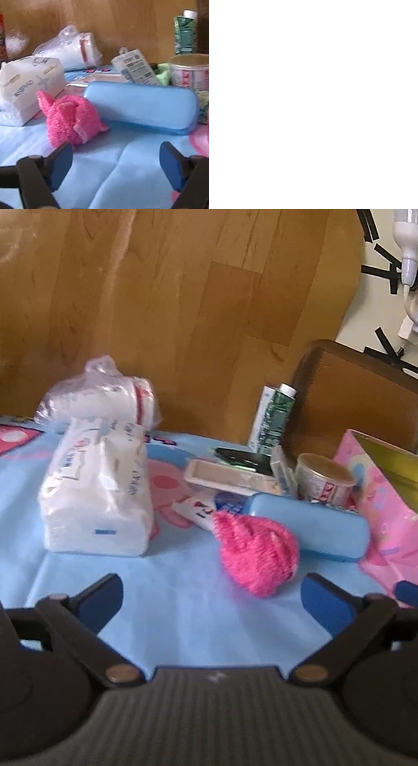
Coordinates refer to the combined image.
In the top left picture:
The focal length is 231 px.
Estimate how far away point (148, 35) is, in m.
0.577
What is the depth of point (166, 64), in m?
0.404
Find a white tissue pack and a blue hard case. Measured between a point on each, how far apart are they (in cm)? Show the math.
White tissue pack: at (22, 92), depth ~ 32.3 cm
Blue hard case: at (142, 107), depth ~ 25.3 cm
Gap across the image ~ 16.8 cm
Depth gap = 32.3 - 25.3 = 7.0 cm
Straight-line distance = sqrt(gap across the image**2 + depth gap**2) = sqrt(16.8**2 + 7.0**2) = 18.2 cm
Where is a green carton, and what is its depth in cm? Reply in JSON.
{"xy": [185, 33], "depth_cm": 47.4}
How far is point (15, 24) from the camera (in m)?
0.711
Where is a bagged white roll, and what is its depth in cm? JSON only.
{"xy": [71, 50], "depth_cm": 53.6}
